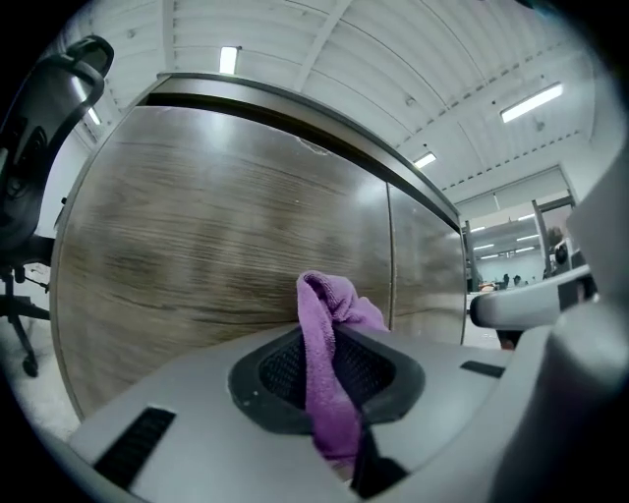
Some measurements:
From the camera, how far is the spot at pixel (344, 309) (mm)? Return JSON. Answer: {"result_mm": 100}
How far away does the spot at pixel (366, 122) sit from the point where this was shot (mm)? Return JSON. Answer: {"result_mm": 1813}
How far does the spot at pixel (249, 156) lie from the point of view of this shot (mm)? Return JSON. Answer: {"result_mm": 121}
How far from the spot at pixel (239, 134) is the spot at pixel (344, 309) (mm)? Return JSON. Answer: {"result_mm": 190}
